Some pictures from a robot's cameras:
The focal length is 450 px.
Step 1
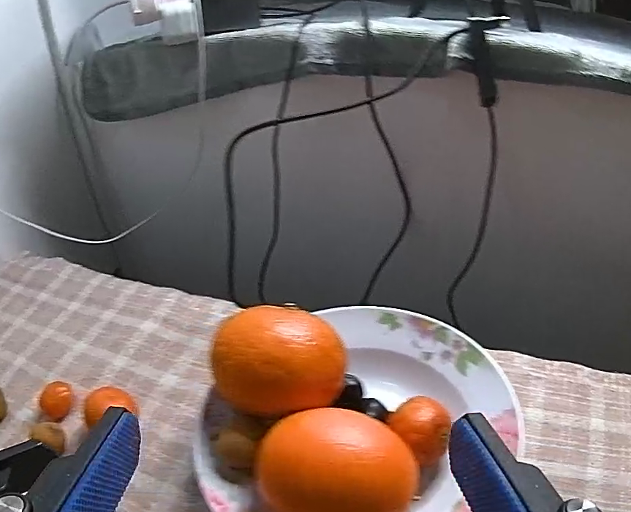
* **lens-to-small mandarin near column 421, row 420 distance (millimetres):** 211
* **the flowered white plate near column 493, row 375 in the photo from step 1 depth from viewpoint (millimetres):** 240
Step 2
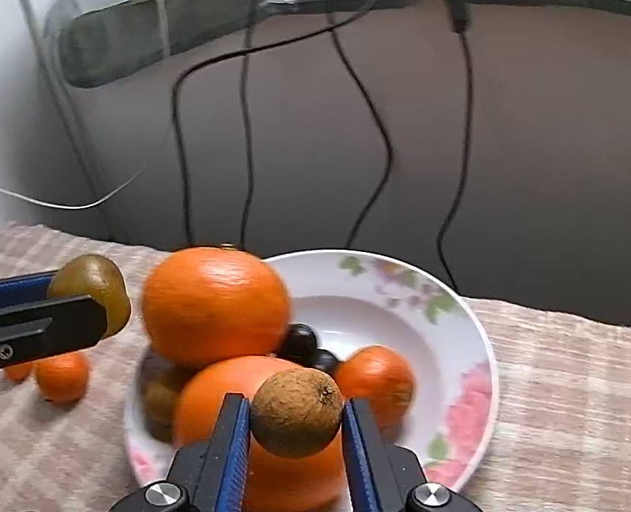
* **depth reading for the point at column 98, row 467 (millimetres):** 205
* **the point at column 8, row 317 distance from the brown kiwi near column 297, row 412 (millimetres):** 92
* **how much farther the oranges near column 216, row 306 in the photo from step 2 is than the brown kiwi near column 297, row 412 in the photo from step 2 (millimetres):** 74
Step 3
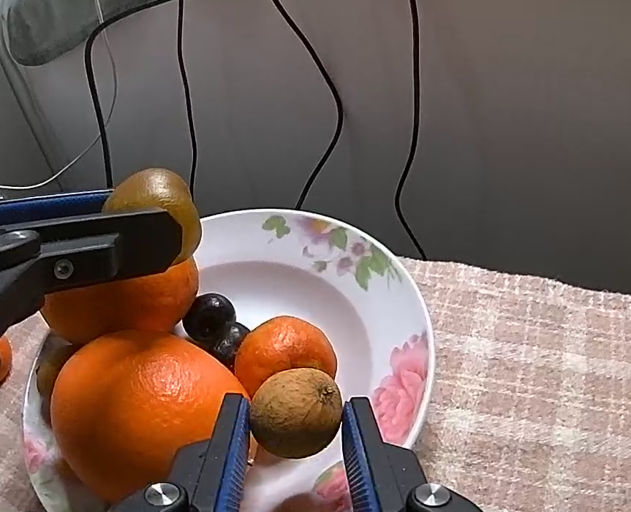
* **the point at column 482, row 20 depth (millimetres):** 254
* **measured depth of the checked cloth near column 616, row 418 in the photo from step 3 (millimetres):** 149
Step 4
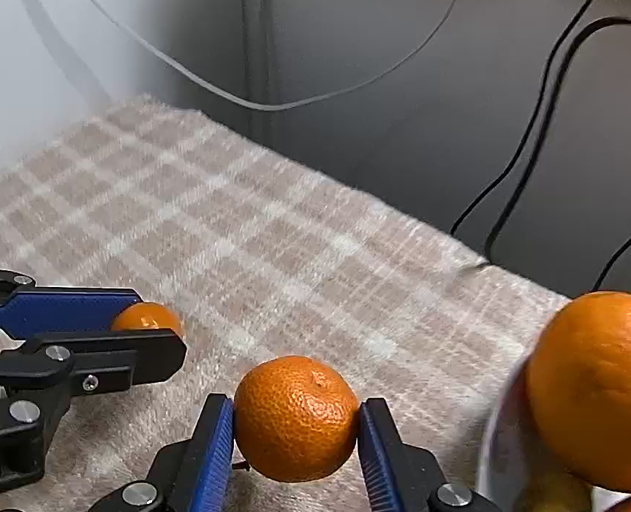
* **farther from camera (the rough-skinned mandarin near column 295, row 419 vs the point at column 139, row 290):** point at column 139, row 290
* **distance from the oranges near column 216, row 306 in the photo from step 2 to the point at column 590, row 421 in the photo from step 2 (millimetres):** 193
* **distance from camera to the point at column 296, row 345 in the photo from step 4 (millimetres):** 190
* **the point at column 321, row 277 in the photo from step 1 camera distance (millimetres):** 499
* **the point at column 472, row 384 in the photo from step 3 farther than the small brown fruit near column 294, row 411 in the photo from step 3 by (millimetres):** 68
